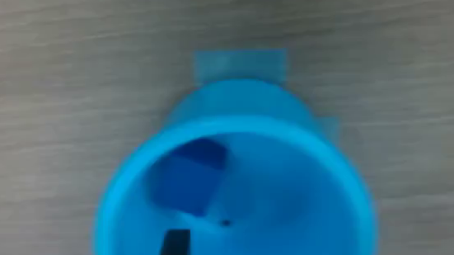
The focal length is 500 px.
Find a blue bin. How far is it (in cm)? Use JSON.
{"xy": [291, 203], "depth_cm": 25.0}
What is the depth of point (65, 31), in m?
0.238
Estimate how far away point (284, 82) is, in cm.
24.1
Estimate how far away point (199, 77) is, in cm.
24.2
